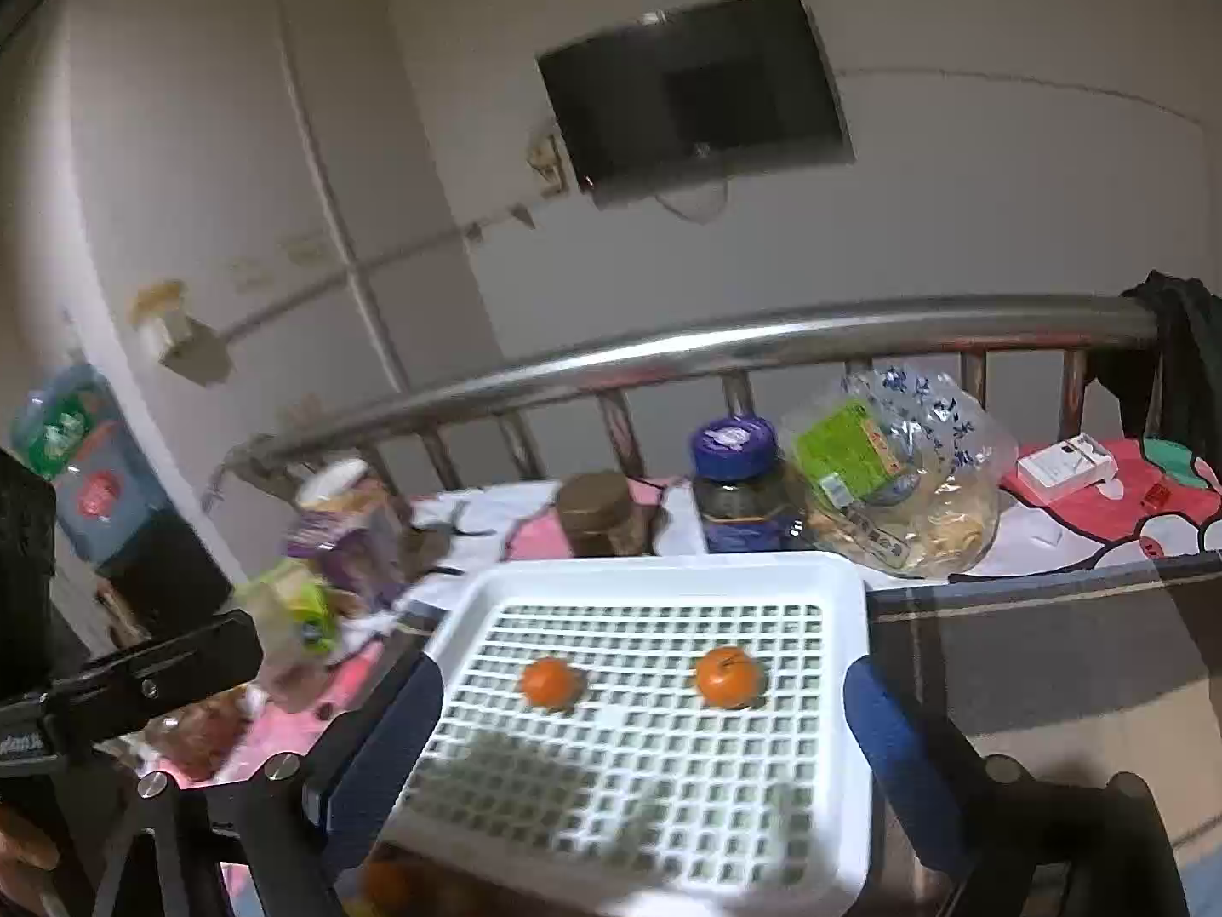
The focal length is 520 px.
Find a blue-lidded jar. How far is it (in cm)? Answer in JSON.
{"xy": [738, 467], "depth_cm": 35.0}
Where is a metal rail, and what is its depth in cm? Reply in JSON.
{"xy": [922, 325], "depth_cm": 43.6}
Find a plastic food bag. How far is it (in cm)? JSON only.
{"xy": [899, 463], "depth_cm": 33.3}
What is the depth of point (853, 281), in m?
1.332
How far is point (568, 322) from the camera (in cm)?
166.2
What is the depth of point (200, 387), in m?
0.752
